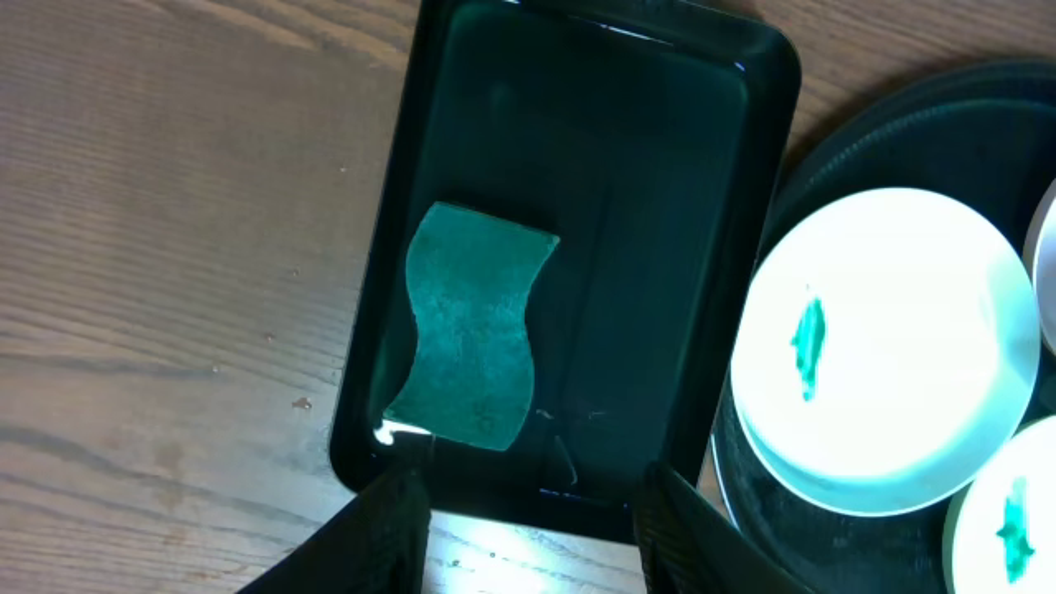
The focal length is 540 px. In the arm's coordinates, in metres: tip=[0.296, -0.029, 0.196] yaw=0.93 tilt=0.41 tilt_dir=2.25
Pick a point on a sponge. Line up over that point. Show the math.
Sponge: at (476, 345)
Spot straight below the gripper: (492, 341)
Error right in the image ~ -0.008 m
Error up in the image ~ -0.001 m
Image right, in the arm's axes = (cos(yaw), sin(yaw)) = (cos(0.93), sin(0.93)) = (0.598, 0.802)
Image up, in the arm's axes = (-sin(yaw), cos(yaw)) = (-0.802, 0.598)
Move = error right * image right + error up * image up = -0.008 * (0.598, 0.802) + (-0.001) * (-0.802, 0.598) = (-0.004, -0.007) m
Goal = tip + move = (0.296, -0.029) + (-0.004, -0.007) = (0.292, -0.036) m
Length of the move = sqrt((-0.004)**2 + (-0.007)**2) = 0.008 m
Lined up already (within 0.02 m)? 0.008 < 0.02, so yes
